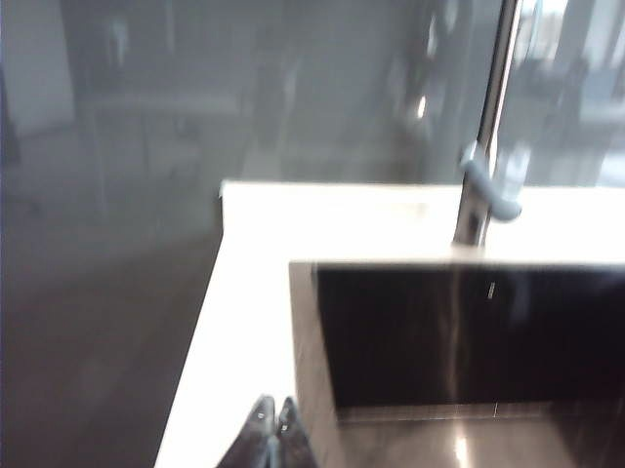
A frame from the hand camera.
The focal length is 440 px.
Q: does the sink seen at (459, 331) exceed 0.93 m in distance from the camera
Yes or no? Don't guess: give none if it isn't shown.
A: no
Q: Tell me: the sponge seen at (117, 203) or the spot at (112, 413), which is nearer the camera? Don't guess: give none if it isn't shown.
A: none
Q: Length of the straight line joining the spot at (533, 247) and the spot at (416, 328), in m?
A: 0.220 m
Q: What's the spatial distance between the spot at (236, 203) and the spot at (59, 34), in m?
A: 0.299 m
